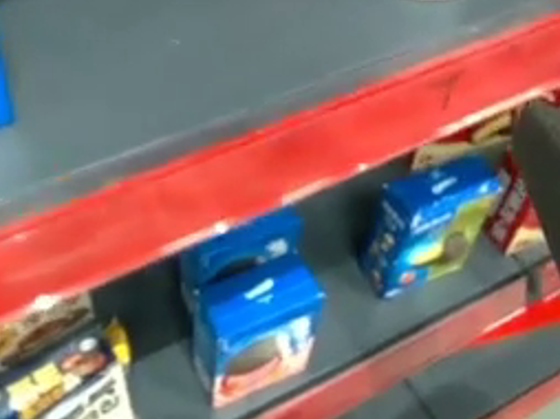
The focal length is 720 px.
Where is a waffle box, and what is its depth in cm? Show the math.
Position in the image: (433, 210)
Edge pixels: (364, 249), (495, 197)
Size in pixels = √((495 - 364)² + (249 - 197)²) = 141 px
True size ≈ 12.9 cm
Distance from the camera = focal length · true size / size in pixels = 720 · 12.9 / 141 = 65.9 cm
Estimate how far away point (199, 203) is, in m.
0.315
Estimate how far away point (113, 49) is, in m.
0.343
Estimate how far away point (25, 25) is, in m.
0.354
